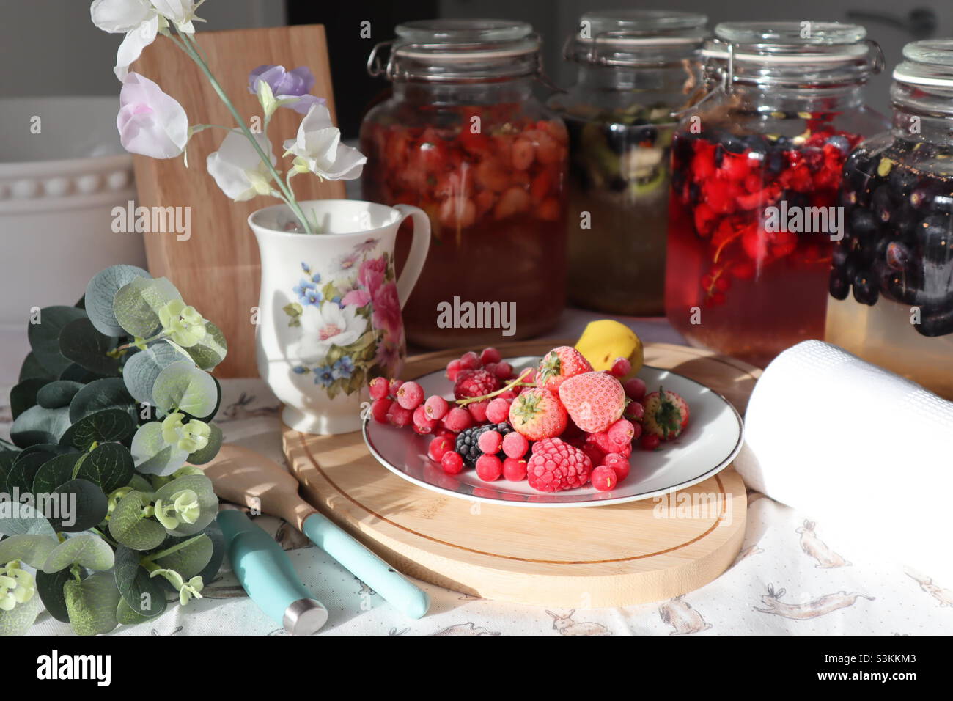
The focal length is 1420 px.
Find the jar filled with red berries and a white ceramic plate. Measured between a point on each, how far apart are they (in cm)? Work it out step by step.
Jar filled with red berries: pixel (765, 184), depth ≈ 88.4 cm
White ceramic plate: pixel (646, 466), depth ≈ 80.4 cm
Difference across the image ≈ 18.8 cm
Depth difference = 88.4 - 80.4 = 8.0 cm
Total distance = √(difference across the image² + depth difference²) = √(18.8² + 8.0²) = 20.4 cm
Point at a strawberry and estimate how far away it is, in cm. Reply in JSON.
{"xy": [593, 399], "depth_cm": 77.6}
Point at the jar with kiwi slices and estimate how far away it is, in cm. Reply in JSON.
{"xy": [625, 151], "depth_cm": 99.2}
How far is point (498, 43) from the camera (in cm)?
92.2
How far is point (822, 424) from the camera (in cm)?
76.5
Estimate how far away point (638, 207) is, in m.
1.005
